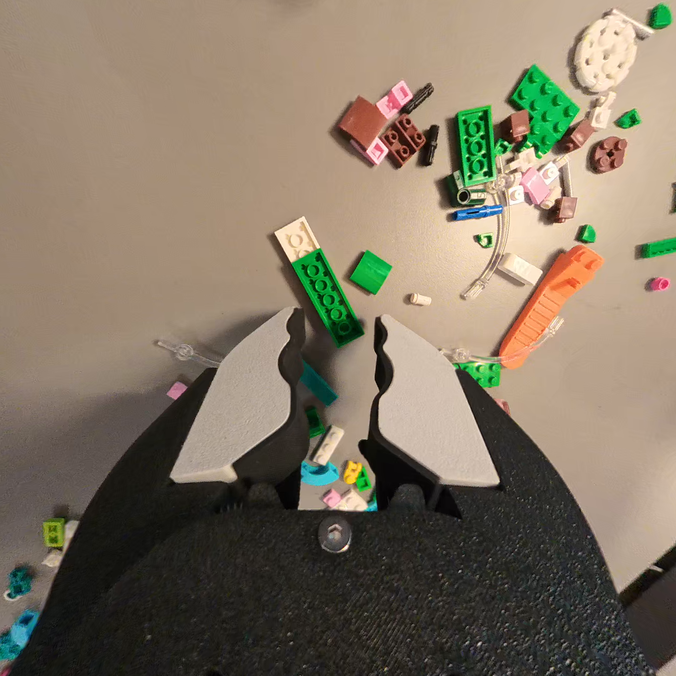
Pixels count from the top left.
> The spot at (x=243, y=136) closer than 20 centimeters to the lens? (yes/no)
yes
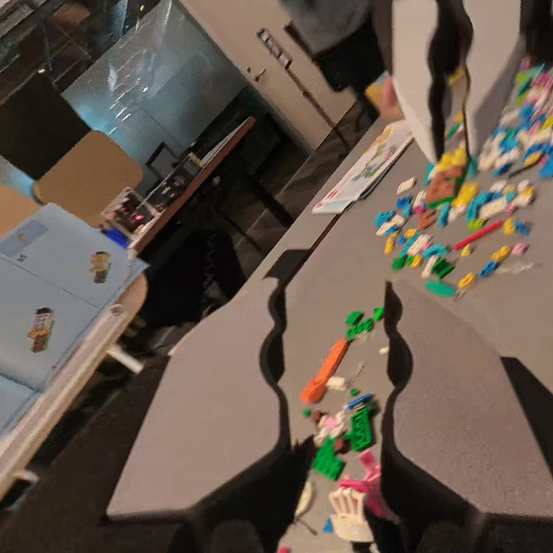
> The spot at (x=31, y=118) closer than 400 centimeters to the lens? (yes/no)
yes
